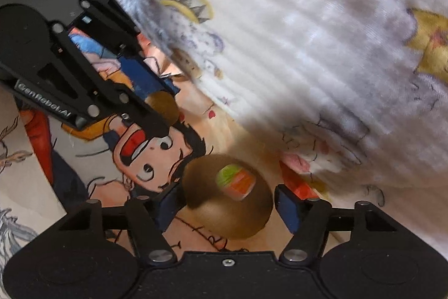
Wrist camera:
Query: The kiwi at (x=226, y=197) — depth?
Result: 0.119 metres
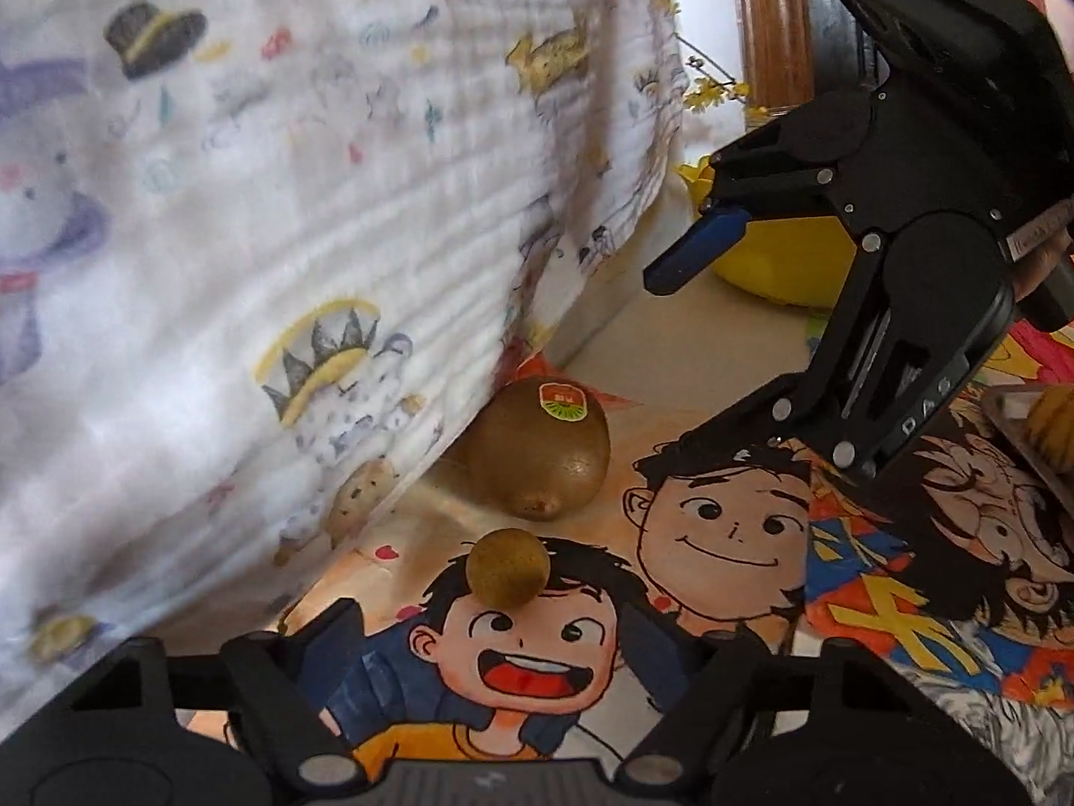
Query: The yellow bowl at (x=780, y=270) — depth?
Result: 0.347 metres
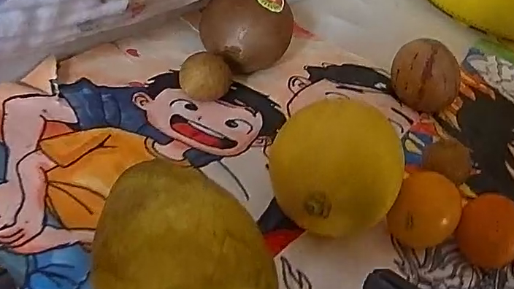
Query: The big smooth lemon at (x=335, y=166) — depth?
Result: 0.192 metres
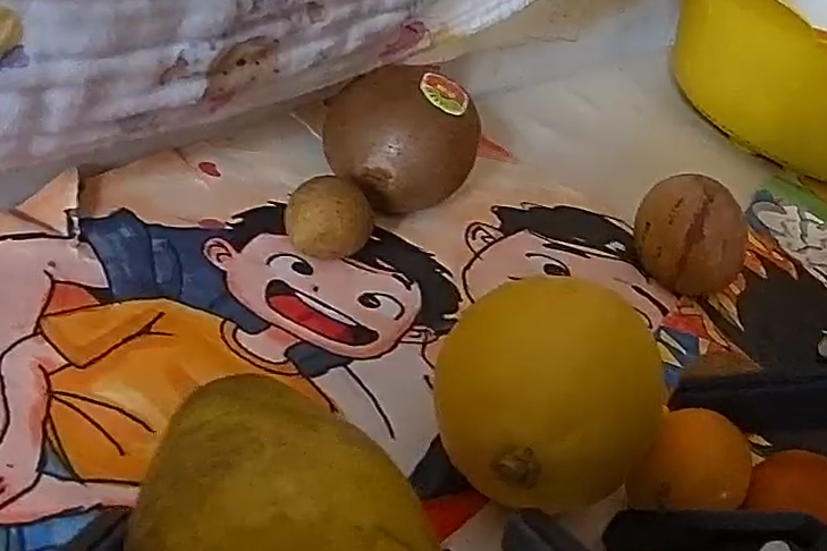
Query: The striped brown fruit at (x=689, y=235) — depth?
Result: 0.291 metres
